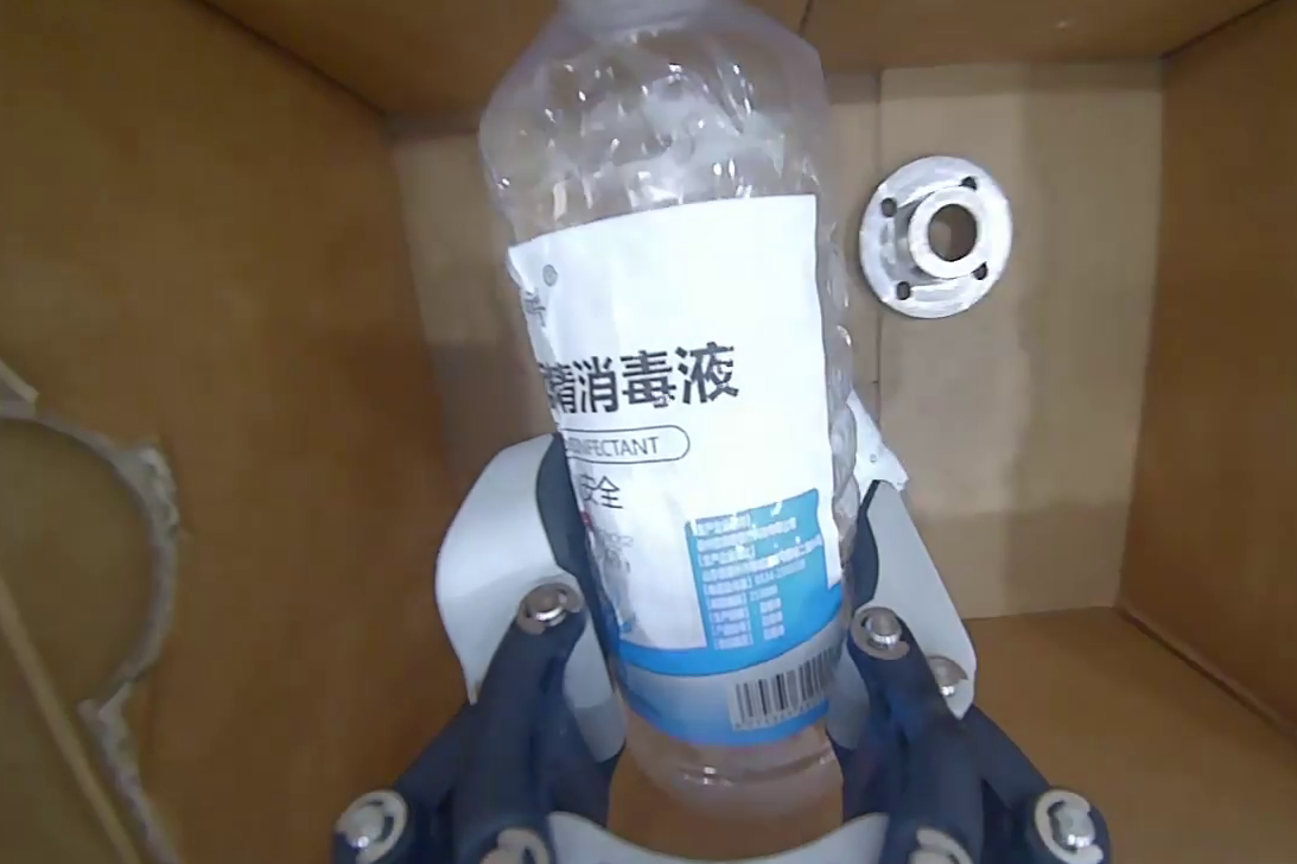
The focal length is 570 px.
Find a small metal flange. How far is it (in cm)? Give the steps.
Location: (934, 237)
Endpoints: (935, 156), (935, 318)
Size in the image = 318 - 156 = 162 px
Actual size: about 5.8 cm
Depth = focal length * actual size / size in the image = 570 * 5.8 / 162 = 20.4 cm
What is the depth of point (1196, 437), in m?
0.212
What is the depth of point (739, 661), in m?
0.103
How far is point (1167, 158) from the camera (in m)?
0.209
